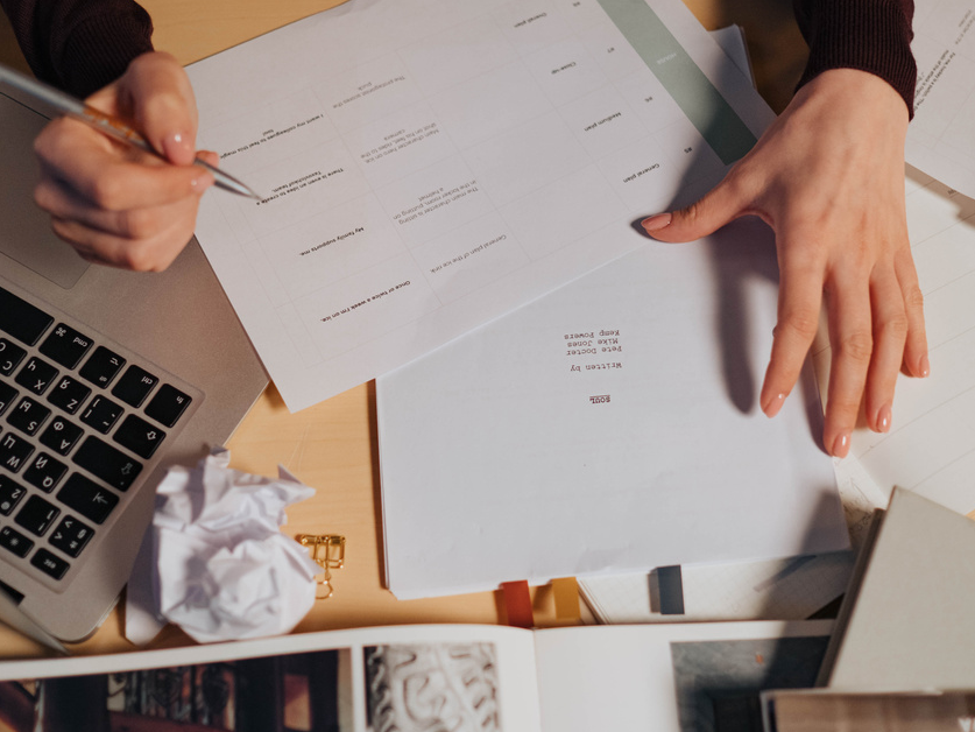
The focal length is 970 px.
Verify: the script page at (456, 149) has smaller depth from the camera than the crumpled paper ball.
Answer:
Nope.
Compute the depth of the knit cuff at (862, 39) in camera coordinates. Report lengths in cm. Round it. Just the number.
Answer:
54
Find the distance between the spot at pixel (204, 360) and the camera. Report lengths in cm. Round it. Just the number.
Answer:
49
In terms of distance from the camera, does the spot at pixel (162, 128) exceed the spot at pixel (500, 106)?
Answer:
Nope.
